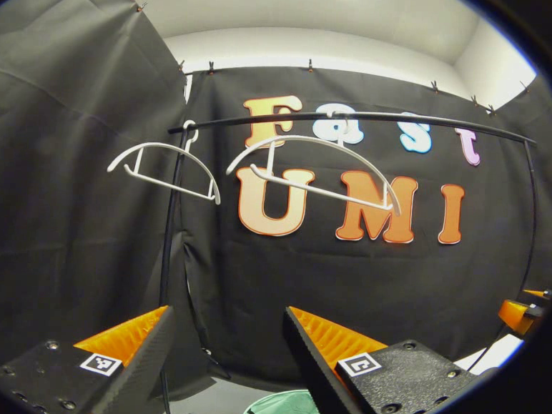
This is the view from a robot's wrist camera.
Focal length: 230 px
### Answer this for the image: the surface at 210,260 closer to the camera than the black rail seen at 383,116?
Nope.

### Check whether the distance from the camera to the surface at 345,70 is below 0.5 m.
Nope.

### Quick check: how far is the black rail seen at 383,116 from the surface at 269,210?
Roughly 630 mm.

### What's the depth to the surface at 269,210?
Its depth is about 933 mm.

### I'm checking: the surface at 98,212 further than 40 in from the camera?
Nope.

